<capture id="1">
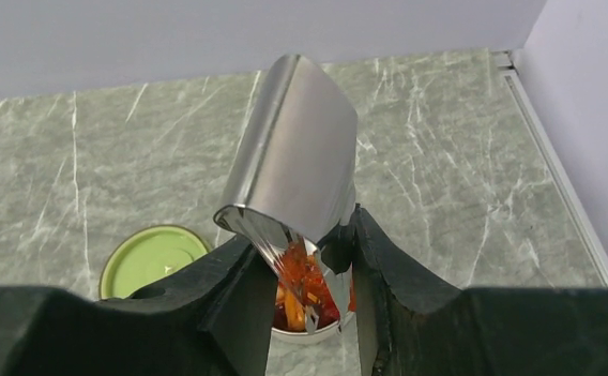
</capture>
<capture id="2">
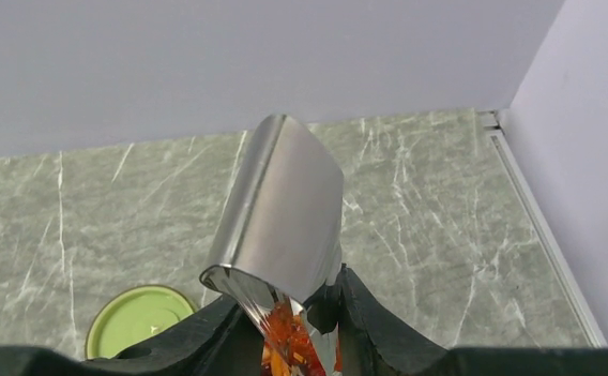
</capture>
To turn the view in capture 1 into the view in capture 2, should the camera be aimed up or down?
up

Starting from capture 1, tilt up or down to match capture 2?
up

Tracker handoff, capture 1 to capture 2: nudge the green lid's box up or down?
down

